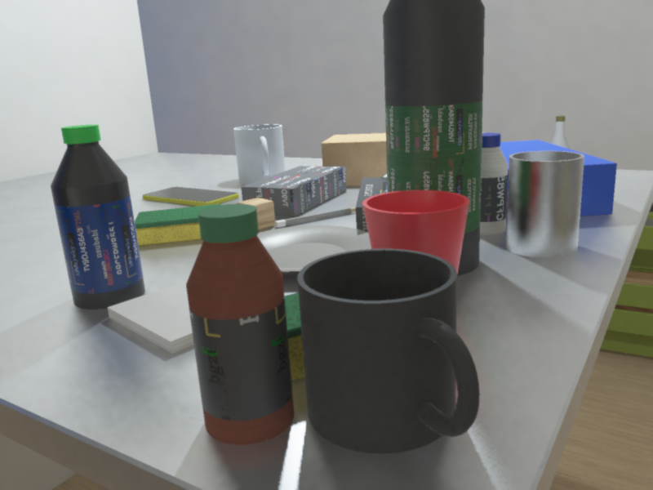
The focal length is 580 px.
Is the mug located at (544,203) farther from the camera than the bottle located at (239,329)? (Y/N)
Y

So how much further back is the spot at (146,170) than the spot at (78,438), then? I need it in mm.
~945 millimetres

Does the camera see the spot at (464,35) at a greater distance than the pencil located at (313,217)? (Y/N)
N

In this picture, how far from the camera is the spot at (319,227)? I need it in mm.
~672 millimetres

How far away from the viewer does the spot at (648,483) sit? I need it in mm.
~1320 millimetres

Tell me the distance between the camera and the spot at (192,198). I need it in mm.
~901 millimetres

